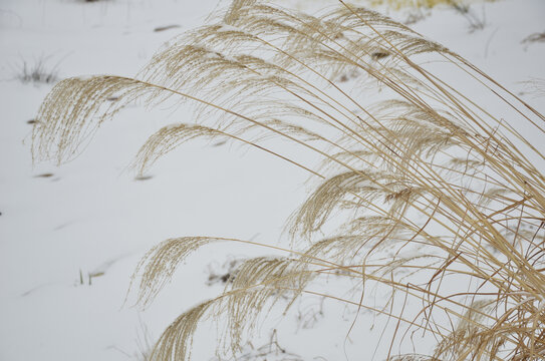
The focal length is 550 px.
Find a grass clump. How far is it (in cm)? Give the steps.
Pixel: (37, 71)
Edge pixels: (17, 71), (57, 72)
Span in the image = sqrt((57 - 17)^2 + (72 - 71)^2) = 40 px
Actual span: about 24.0 cm
Depth = focal length * actual span / span in the image = 550 * 24.0 / 40 = 330.0 cm
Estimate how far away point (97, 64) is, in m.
3.571
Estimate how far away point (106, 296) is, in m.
2.160
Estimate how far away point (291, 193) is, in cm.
268.4
